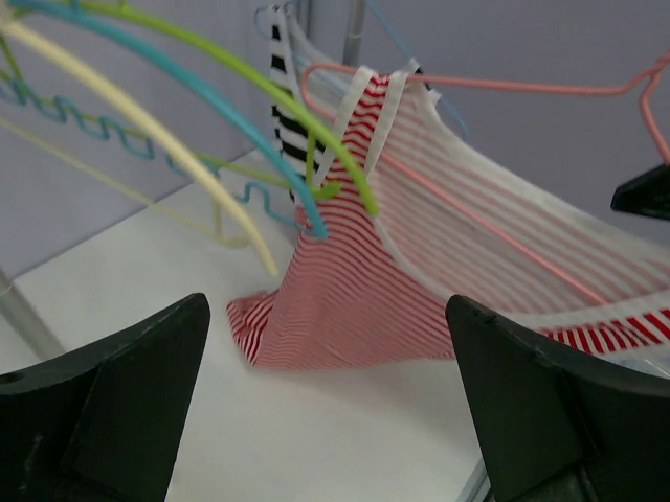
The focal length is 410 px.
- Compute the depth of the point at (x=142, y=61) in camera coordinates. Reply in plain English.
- Relative to the camera, the point at (x=142, y=61) sits at a depth of 59.9 cm.
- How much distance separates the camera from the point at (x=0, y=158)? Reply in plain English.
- In this image, the depth of the point at (x=0, y=158) is roughly 53.0 cm.
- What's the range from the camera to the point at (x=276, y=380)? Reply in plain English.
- From the lens, the point at (x=276, y=380) is about 59.1 cm away.
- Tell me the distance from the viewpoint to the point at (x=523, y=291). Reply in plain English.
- The z-distance from the camera to the point at (x=523, y=291) is 30.9 cm.
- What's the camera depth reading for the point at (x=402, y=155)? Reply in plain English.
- The estimated depth of the point at (x=402, y=155) from the camera is 30.6 cm.
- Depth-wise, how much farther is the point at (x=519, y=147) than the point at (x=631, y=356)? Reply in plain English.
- Subtracting the depth of the point at (x=631, y=356) from that of the point at (x=519, y=147) gives 35.7 cm.
